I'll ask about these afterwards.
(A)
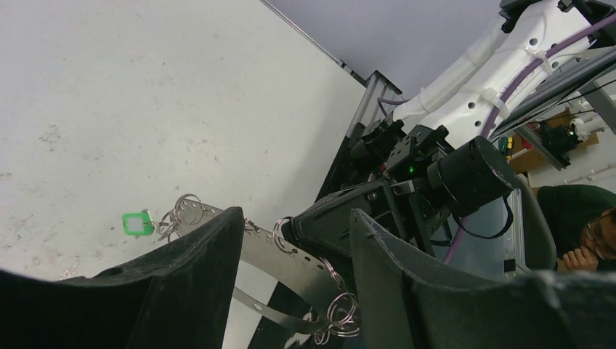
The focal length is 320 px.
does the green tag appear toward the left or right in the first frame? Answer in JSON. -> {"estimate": "left"}
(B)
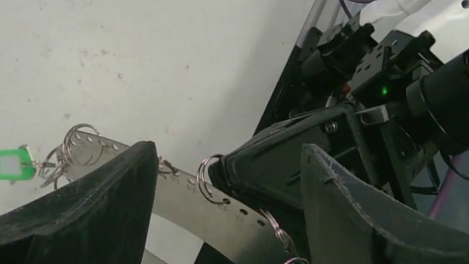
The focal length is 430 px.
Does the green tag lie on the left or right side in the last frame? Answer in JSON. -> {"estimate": "left"}
